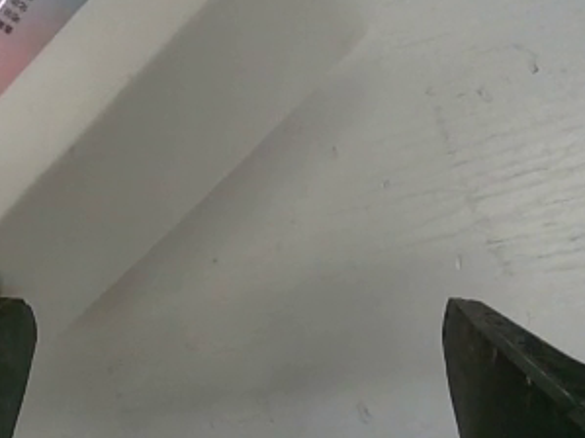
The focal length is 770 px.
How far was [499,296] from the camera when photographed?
9.42 inches

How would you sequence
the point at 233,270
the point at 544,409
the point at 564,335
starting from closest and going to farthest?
the point at 544,409 → the point at 564,335 → the point at 233,270

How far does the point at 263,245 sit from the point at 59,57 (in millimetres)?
151

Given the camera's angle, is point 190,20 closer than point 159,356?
Yes

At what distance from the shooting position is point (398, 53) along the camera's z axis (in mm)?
250

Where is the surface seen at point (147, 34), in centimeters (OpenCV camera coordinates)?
(-2.1, -2.6, 10.9)

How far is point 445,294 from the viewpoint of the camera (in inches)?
9.56

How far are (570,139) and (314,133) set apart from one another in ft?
0.261

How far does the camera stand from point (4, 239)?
11.9 cm

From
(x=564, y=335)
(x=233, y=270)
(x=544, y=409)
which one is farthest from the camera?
(x=233, y=270)

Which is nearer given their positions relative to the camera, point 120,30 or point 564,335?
point 120,30

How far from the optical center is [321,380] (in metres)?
0.249

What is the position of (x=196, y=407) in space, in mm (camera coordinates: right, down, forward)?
(-32, 64, 257)

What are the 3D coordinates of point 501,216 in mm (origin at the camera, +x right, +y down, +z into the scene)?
(65, -1, 241)

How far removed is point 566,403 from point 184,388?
183mm

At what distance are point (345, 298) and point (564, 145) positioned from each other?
0.270 feet

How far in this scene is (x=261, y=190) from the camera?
0.257m

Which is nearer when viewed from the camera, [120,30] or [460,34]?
[120,30]

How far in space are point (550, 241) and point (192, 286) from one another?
11.6cm

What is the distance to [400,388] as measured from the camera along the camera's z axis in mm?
244

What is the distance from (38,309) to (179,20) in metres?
0.072

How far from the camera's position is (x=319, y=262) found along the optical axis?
25.1 cm

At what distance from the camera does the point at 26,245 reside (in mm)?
126
